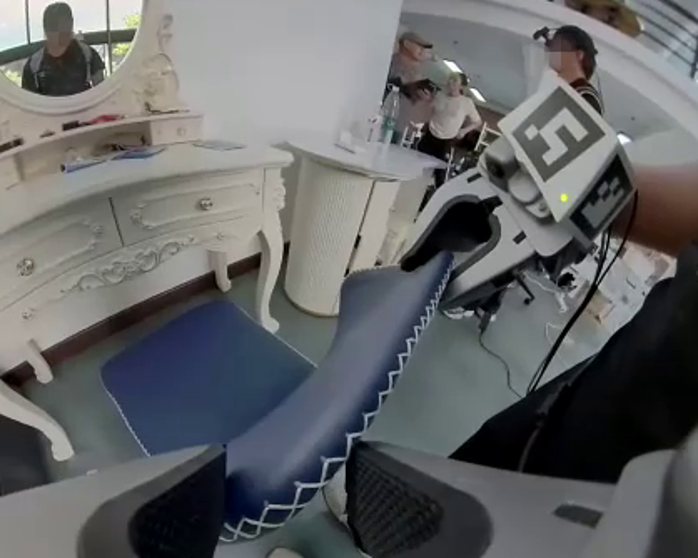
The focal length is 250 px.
(1) How far is the spot at pixel column 455, row 122 from where the picture was taken? In cm, please. Answer in a sentence.
Solution: I'd say 242cm.
(2) Find the real distance, not the image one, between the spot at pixel column 80, row 428 and the spot at pixel column 278, row 495. In cm, please. Tell me briefly.
Solution: 111cm or so.
(3) Can you tell if the spot at pixel column 202, row 156 is closer to the camera than the spot at pixel column 416, row 204? Return a boolean.
Solution: true
(4) Say the depth of the spot at pixel column 278, row 495. In cm, please. Tell me briefly.
Solution: About 6cm.
